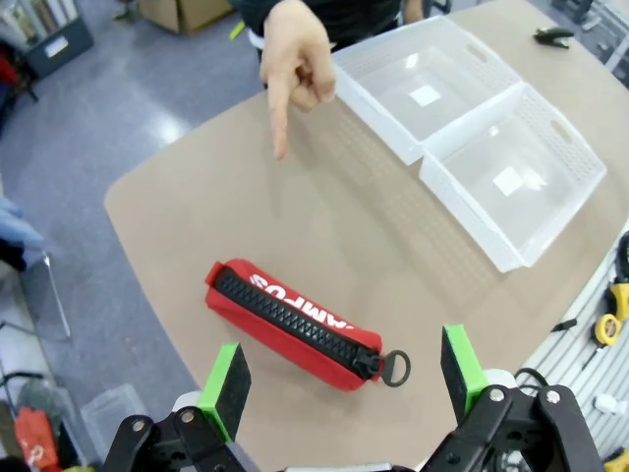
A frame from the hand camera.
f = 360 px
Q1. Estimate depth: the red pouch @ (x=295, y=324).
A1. Approximately 0.347 metres

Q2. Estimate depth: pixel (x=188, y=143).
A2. Approximately 0.540 metres

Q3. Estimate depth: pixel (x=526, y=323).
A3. Approximately 0.446 metres

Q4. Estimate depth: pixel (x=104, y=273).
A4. Approximately 1.398 metres

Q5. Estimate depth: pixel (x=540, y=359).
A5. Approximately 0.556 metres

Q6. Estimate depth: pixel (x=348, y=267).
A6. Approximately 0.473 metres

